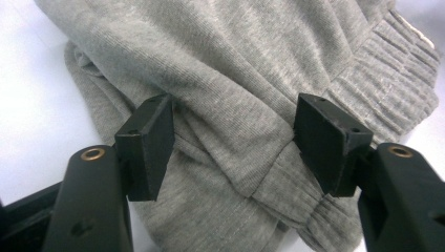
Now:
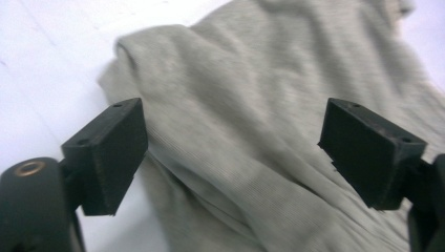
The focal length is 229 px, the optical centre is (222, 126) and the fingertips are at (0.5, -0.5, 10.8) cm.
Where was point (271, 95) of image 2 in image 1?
[231, 18]
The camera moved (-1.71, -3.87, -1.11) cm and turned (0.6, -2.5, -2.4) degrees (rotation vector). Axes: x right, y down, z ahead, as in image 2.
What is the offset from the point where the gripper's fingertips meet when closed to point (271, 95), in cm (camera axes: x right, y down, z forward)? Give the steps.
Match in image 1: (231, 18)
Lens distortion: small
With the camera's turn undone = (231, 18) rotated by (-0.6, 2.5, 2.4) degrees = (245, 21)
Shift in y = 21 - 95 = -74 px
Pixels from centre = 21 - 126 = -105 px
Depth = (focal length * move down - pixels from centre * move ahead) / shift = (229 * (-3.87) - (-105) * (-1.11)) / (-74) = (-886.23 - 116.55) / (-74) = -1002.78 / (-74) = 13.6 cm
Right of the camera = (x - centre x) * depth / focal length = (271 - 222) * 13.6 / 229 = 2.9 cm
Down from the camera = (y - centre y) * depth / focal length = (95 - 126) * 13.6 / 229 = -1.8 cm
From the fingertips = (right, down, depth) - fingertips = (2.9, -1.8, 13.6) - (0.5, -0.5, 10.8) = (2.4, -1.3, 2.8) cm
Between the fingers? no
